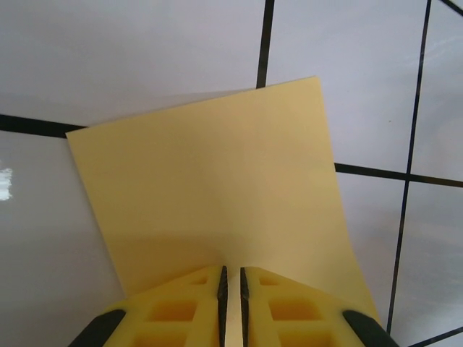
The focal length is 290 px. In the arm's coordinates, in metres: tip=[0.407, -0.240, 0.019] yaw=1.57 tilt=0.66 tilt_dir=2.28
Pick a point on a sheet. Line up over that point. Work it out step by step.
Sheet: at (217, 188)
Going straight down, the gripper lands at: (222, 270)
Offset right in the picture ≈ -0.002 m
Offset up in the picture ≈ 0.029 m
Picture right, in the arm's axes = (cos(yaw), sin(yaw)) = (cos(1.57), sin(1.57)) = (0.001, 1.000)
Picture up, in the arm's axes = (-sin(yaw), cos(yaw)) = (-1.000, 0.001)
Move = offset right · picture right + offset up · picture up = -0.002 · (0.001, 1.000) + 0.029 · (-1.000, 0.001) = (-0.029, -0.002) m
Goal = tip + move = (0.407, -0.240) + (-0.029, -0.002) = (0.378, -0.242) m
Length of the move = √((-0.029)² + (-0.002)²) = 0.029 m
Lined up to begin with (within 0.02 m)? 0.029 ≥ 0.02, so no
